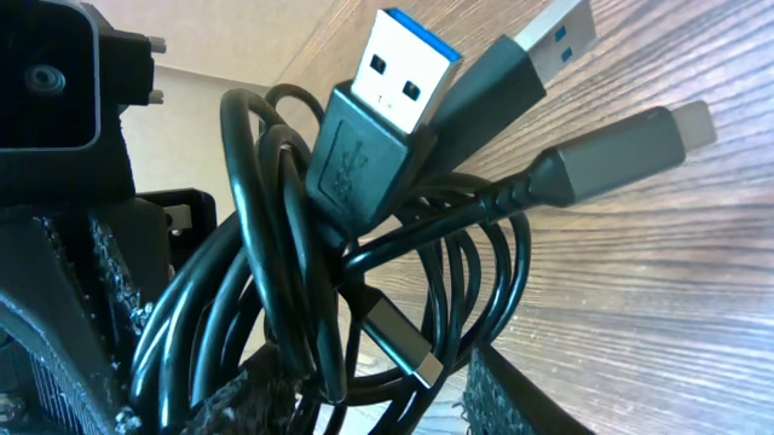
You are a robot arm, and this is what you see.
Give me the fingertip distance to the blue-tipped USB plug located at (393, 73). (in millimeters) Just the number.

65

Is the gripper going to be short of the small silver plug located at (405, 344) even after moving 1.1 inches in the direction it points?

no

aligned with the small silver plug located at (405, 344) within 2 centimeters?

yes

